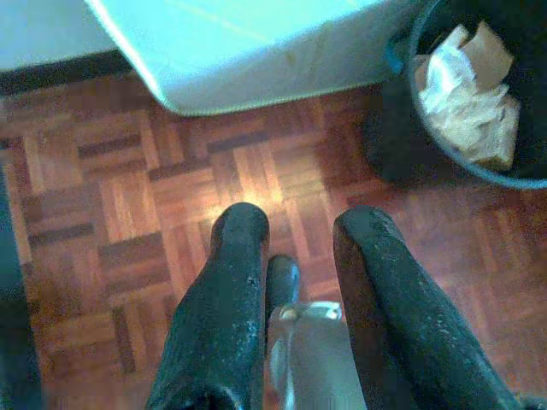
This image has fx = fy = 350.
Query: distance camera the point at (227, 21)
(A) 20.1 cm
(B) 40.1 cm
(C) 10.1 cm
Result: B
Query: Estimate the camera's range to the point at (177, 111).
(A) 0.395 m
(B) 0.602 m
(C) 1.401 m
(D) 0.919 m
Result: B
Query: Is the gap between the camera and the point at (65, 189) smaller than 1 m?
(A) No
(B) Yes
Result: B
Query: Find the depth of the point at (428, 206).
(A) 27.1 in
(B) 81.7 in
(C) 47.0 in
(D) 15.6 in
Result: A
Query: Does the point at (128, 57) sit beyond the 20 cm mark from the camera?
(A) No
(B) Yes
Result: B
